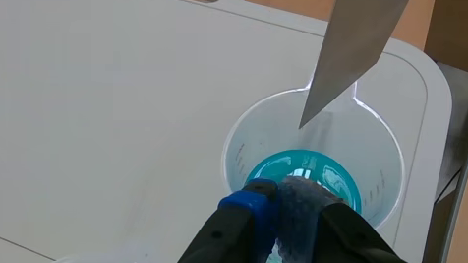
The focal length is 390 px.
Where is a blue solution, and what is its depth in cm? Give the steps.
Pixel: (312, 164)
Endpoints: (263, 160), (357, 188)
Size in pixels = sqrt((357 - 263)**2 + (188 - 160)**2) = 98 px
Real size ~ 6.3 cm
Distance from the camera = focal length * real size / size in pixels = 390 * 6.3 / 98 = 25.1 cm
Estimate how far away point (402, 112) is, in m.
0.30
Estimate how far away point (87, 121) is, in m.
0.31
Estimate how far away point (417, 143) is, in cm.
28.6
